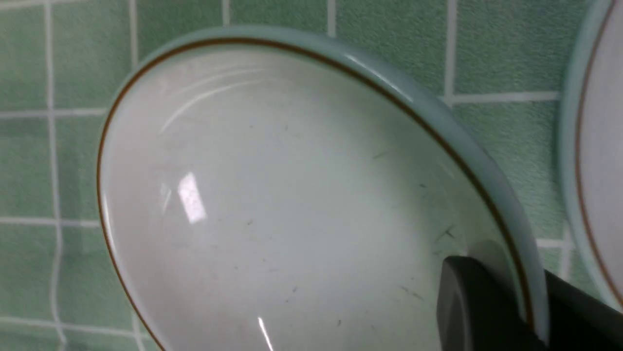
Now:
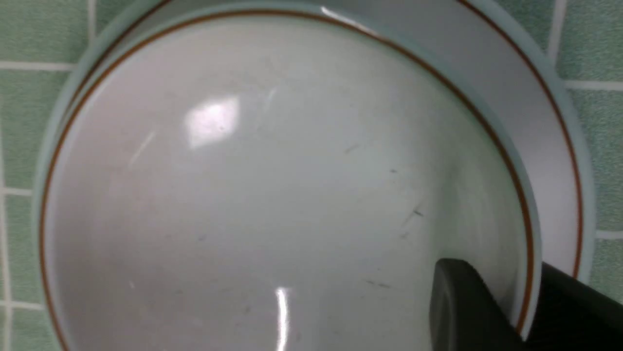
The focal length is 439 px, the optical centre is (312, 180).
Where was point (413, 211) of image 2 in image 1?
moved
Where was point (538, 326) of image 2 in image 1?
on the gripper
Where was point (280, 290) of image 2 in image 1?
out of view
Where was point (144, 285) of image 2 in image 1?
out of view
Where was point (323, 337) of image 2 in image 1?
out of view
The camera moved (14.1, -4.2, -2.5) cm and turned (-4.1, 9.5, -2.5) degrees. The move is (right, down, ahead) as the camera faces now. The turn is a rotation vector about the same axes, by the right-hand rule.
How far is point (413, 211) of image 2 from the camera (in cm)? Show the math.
In image 1: it moved, so can't triangulate
Depth ≈ 14.3 cm
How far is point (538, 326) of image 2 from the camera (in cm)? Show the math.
In image 1: it moves with the camera, so can't triangulate
Depth ≈ 9.6 cm
